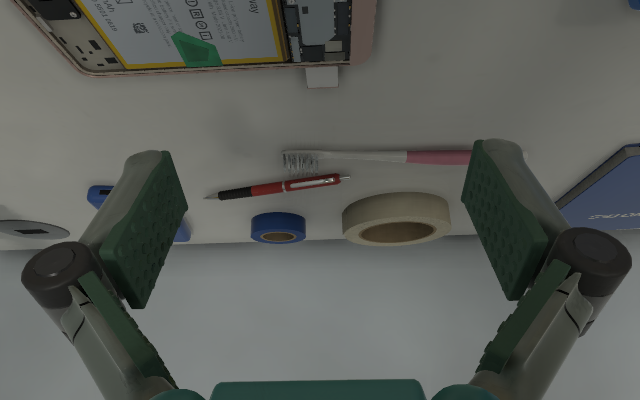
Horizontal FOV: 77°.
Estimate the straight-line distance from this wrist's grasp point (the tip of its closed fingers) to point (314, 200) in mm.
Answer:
269

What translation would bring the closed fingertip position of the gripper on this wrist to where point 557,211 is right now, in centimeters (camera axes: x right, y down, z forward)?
(5.9, 1.2, -3.5)

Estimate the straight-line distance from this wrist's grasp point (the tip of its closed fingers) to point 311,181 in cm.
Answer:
20.7

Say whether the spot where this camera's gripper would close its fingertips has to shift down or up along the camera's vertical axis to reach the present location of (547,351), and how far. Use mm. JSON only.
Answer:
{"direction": "down", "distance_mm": 38}

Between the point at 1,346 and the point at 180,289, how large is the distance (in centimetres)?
23.6

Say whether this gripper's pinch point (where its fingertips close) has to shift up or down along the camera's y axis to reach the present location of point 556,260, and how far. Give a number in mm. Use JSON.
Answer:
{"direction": "down", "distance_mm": 22}

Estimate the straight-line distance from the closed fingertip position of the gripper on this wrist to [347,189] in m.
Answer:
0.245

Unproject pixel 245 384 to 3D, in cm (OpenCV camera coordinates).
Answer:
(-1.1, 2.8, 6.2)

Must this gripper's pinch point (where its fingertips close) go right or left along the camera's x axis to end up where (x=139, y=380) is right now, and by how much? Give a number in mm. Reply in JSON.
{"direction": "left", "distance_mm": 35}

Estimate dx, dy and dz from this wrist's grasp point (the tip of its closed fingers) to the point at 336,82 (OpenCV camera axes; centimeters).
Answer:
(0.8, -5.6, 8.6)

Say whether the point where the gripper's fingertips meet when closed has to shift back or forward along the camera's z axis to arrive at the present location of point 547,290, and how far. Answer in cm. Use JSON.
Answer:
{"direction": "back", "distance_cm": 5.3}

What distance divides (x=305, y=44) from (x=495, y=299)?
17.39 inches

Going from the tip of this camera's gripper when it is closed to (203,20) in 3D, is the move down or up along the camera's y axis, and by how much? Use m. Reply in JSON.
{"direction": "up", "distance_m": 0.070}

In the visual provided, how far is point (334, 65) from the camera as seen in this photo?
0.674ft

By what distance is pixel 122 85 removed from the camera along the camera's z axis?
228 mm

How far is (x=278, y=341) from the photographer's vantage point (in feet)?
1.663

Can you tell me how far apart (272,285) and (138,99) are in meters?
0.341

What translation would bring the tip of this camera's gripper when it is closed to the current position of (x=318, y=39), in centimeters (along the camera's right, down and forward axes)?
(-0.1, -6.6, 5.3)

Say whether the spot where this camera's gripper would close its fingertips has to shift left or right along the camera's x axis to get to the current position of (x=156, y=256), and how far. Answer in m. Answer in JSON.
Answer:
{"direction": "left", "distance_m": 0.048}

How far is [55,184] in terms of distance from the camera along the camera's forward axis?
35.4cm
